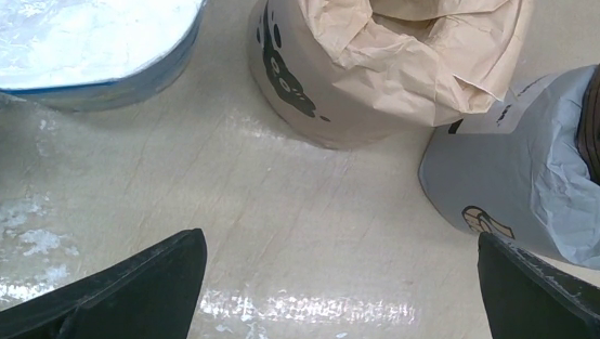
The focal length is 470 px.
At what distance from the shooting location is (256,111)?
0.291 metres

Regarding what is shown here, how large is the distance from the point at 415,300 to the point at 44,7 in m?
0.271

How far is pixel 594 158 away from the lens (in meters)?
0.205

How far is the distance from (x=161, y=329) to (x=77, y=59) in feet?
0.334

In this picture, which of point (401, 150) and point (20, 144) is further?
point (401, 150)

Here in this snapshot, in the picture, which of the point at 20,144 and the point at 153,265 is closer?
the point at 153,265

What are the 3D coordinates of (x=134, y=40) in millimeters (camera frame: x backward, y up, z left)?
(-175, 46, 58)

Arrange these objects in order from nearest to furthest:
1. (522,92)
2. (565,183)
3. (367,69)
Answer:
1. (367,69)
2. (565,183)
3. (522,92)

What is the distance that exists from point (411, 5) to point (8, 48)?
15.7 cm

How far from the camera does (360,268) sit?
0.312 m

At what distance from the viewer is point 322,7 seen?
16.6 centimetres

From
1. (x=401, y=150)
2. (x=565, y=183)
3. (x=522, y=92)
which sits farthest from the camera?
(x=401, y=150)

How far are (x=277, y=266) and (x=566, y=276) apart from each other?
218 millimetres

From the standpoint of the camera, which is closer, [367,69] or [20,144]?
[367,69]

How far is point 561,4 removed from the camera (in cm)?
34.0

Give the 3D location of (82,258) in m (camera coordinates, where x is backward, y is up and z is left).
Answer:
(-0.274, -0.049, 0.117)

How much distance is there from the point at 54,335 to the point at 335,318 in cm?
24.9

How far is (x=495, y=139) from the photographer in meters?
0.243

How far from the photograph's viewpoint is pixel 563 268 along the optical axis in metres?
0.351

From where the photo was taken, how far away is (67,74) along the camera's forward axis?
171 millimetres

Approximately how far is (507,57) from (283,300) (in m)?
0.199

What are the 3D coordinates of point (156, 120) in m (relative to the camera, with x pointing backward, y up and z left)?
(-0.278, 0.028, 0.080)

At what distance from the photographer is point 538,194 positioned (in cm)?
21.2
